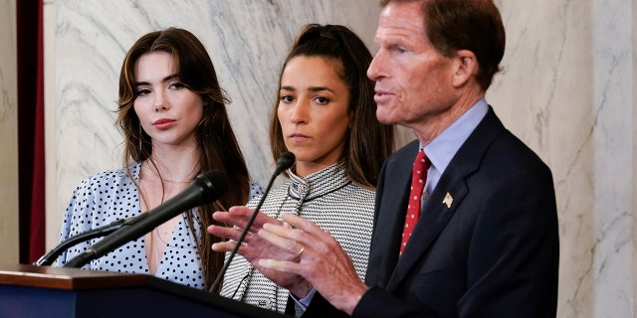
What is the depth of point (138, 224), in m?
3.583
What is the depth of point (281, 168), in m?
3.900
